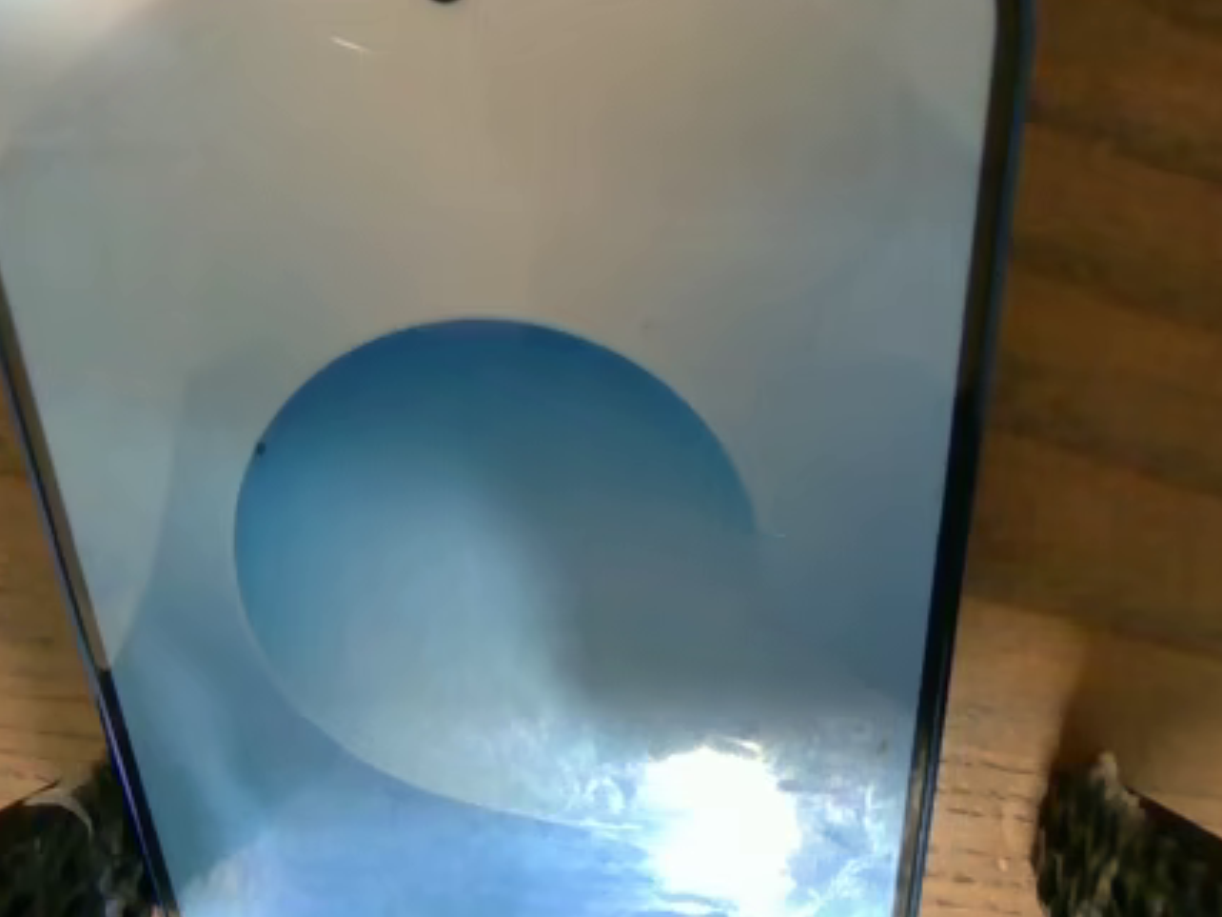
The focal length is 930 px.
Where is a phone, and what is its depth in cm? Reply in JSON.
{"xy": [483, 272], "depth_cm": 6.8}
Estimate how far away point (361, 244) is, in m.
0.07
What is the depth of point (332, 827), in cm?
8.9
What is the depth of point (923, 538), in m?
0.08
